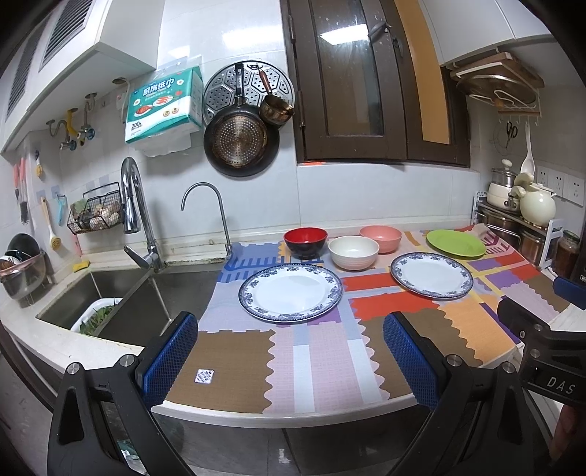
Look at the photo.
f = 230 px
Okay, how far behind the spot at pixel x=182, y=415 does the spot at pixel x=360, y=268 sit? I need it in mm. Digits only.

288

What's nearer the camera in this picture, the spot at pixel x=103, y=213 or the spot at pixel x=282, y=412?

spot at pixel x=282, y=412

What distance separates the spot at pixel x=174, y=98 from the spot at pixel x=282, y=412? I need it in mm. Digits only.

696

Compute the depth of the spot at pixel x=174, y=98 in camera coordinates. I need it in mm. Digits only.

435

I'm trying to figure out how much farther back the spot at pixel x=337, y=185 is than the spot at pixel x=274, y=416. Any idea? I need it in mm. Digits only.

439

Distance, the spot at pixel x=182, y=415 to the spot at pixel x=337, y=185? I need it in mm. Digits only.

668

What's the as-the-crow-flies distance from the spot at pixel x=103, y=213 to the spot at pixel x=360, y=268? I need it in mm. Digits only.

831

